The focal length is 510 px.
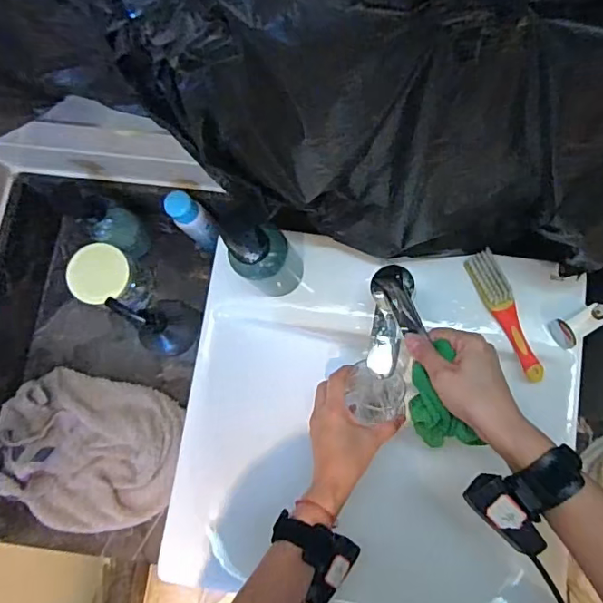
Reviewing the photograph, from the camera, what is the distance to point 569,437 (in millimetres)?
552

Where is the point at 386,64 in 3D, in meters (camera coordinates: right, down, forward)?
(0.053, -0.141, 0.303)

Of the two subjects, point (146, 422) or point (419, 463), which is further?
point (146, 422)

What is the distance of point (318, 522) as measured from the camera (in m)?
0.490

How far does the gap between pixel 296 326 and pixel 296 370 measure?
60 millimetres

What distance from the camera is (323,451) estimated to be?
21.05 inches

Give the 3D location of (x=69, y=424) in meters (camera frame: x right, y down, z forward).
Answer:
(-0.319, 0.176, 0.772)

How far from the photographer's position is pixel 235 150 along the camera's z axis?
1.393 feet

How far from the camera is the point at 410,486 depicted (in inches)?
25.94

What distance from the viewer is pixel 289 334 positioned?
69.6 centimetres

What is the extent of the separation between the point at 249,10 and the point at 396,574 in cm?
62.0

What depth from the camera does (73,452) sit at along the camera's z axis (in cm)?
79.0

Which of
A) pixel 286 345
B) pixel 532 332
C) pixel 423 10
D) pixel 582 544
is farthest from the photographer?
pixel 286 345

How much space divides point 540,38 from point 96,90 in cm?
34.2

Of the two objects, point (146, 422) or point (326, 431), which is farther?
point (146, 422)

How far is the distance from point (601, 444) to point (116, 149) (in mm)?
763

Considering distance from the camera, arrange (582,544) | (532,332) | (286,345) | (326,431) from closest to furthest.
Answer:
(582,544) < (326,431) < (532,332) < (286,345)

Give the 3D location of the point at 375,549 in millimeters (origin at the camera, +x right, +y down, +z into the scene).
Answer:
(99, 320, 642)

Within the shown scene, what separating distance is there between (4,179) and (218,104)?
53.9 centimetres

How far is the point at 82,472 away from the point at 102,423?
3.33 inches

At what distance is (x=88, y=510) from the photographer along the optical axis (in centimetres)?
76.8

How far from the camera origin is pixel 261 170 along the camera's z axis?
1.490 ft

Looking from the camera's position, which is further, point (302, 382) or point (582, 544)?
point (302, 382)
